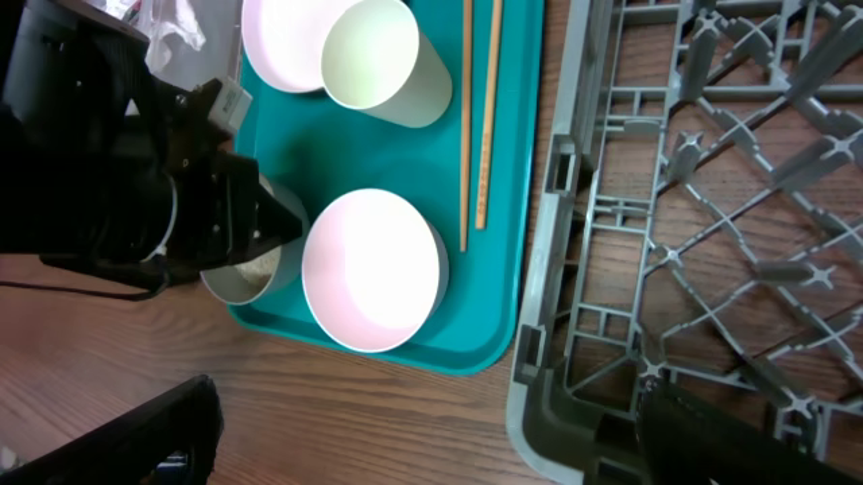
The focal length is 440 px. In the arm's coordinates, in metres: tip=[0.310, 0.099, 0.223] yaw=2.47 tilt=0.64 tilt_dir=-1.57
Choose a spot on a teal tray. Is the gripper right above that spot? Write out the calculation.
Teal tray: pixel (333, 152)
Where the gripper would land: (545, 325)
Gap right in the image ≈ -0.206 m
Gap up in the image ≈ 0.132 m
Image right, in the arm's axes = (cos(yaw), sin(yaw)) = (cos(2.47), sin(2.47)) = (-0.783, 0.622)
Image up, in the arm's axes = (-sin(yaw), cos(yaw)) = (-0.622, -0.783)
Move = gap right · image right + gap up · image up = -0.206 · (-0.783, 0.622) + 0.132 · (-0.622, -0.783) = (0.079, -0.231) m
Target = tip + move = (0.310, 0.099) + (0.079, -0.231) = (0.389, -0.132) m
Distance to move = √(0.079² + (-0.231)²) = 0.244 m
Lined up (within 0.02 m)? 0.244 ≥ 0.02, so no
